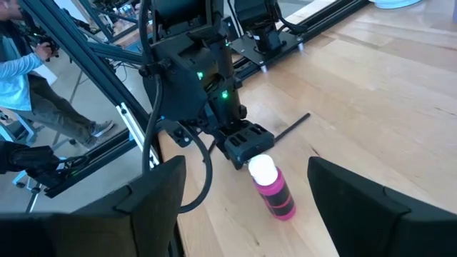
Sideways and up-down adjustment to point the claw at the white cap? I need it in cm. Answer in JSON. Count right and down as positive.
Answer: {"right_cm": 2.5, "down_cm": 6.8}
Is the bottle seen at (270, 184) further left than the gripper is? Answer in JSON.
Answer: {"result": false}
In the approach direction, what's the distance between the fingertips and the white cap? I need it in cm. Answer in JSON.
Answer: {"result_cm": 11.3}
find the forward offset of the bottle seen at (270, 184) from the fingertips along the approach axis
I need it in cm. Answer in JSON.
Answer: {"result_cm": 11.3}
